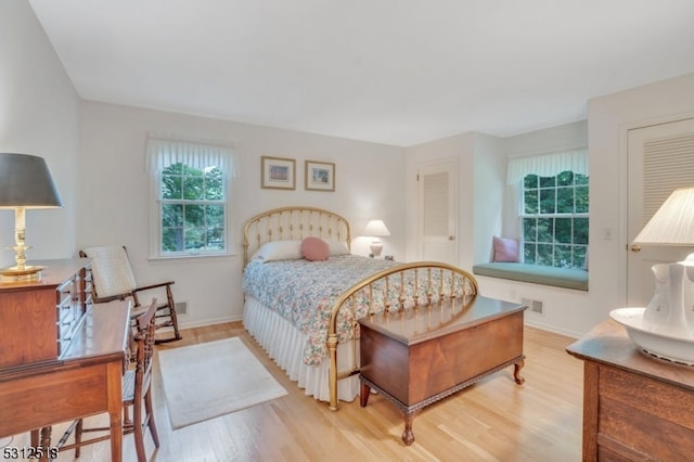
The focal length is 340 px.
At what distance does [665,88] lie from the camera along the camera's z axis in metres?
2.94

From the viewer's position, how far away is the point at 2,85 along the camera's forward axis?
5.09 ft

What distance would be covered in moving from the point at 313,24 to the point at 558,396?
9.76ft

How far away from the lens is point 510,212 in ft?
16.0

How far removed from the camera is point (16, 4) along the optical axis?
1.70 m

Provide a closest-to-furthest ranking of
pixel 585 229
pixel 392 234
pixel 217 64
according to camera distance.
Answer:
pixel 217 64
pixel 585 229
pixel 392 234

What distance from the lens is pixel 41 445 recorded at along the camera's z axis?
1.51 m

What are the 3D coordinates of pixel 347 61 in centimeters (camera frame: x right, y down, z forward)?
(0, -128, 257)

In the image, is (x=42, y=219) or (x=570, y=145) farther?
(x=570, y=145)

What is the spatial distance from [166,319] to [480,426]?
10.7 feet

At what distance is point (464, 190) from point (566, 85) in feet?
5.92

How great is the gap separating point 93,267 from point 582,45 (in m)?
4.34

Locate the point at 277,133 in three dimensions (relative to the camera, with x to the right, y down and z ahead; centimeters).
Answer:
(-91, -126, 441)

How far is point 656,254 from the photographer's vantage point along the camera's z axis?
9.80 feet

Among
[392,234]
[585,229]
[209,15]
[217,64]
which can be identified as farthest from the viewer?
[392,234]

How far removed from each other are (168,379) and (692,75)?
16.0 ft

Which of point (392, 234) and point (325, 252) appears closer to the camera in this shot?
point (325, 252)

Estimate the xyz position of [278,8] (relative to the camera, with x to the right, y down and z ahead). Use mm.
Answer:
(-392, -1267, 1932)

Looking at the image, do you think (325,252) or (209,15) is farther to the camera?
(325,252)

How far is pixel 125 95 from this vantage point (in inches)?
129

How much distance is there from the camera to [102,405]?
1166mm

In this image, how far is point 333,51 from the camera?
2422 millimetres

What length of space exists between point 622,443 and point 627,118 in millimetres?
3210
